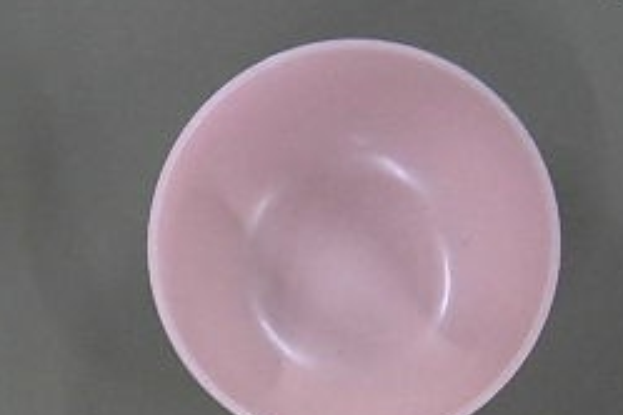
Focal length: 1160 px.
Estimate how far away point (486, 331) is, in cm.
40.0
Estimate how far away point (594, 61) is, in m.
0.441
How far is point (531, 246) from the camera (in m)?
0.387
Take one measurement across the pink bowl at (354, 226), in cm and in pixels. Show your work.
Actual span: about 13.4 cm
Edges: (148, 246), (559, 246)
Span in pixels = 559 - 148 = 411 px
